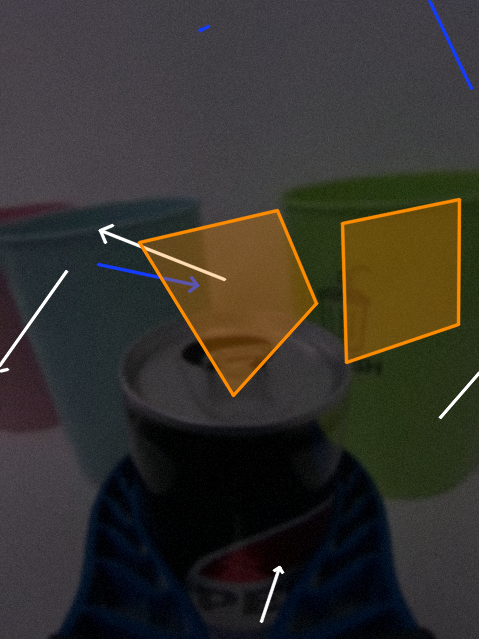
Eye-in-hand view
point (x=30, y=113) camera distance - 22.8in.
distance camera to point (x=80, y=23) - 18.4in.
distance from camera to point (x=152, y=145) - 19.0in.
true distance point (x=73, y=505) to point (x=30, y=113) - 22.0in.
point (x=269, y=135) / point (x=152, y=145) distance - 6.5in.
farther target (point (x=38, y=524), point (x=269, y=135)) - Point (x=269, y=135).
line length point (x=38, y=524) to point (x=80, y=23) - 21.5in.
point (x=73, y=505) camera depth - 12.8in.
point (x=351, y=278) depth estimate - 9.4in.
